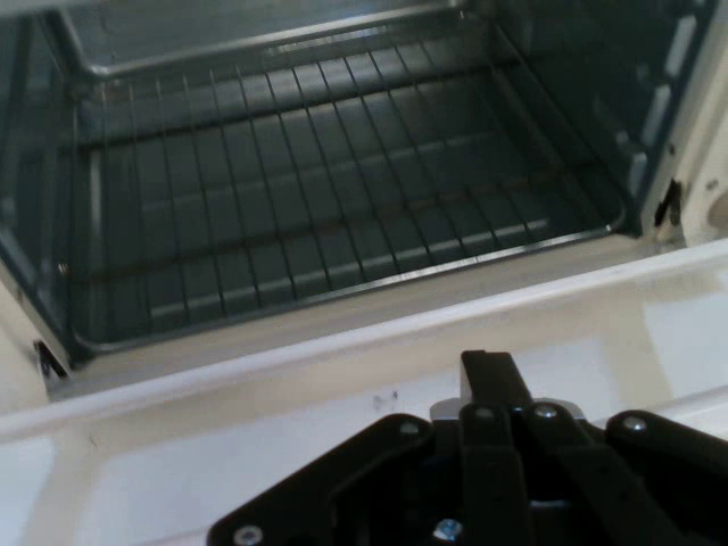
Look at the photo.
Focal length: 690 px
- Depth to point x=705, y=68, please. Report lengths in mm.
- Somewhere near 351 mm.
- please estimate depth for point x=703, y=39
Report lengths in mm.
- About 342 mm.
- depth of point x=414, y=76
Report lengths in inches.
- Somewhere near 23.1 in.
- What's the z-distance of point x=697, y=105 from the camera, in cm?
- 37.0 cm from the camera.
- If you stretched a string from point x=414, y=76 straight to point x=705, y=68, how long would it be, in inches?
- Around 10.8 in.
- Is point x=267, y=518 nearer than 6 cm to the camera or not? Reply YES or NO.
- NO
